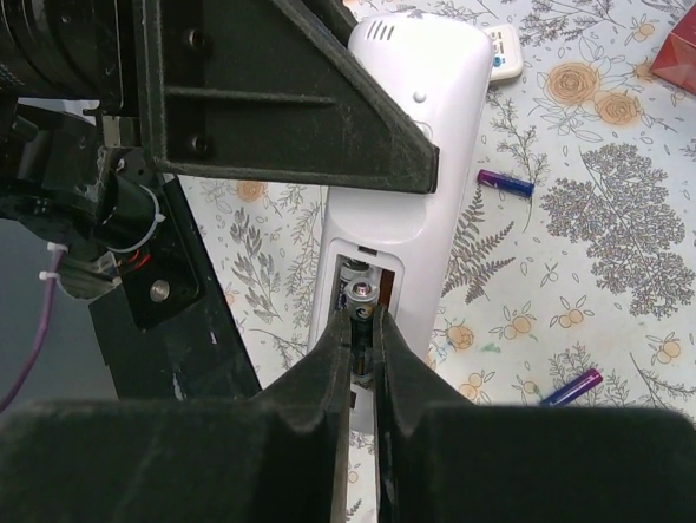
fingers to the white remote control @ (507, 51) forward along the gripper's pointing direction: 28 centimeters
gripper lateral delta to the floral cloth @ (612, 274): right 17 centimeters
distance camera to the floral cloth @ (612, 274): 32 centimeters
the white remote control @ (507, 51) left/right from fingers: right 11 centimeters
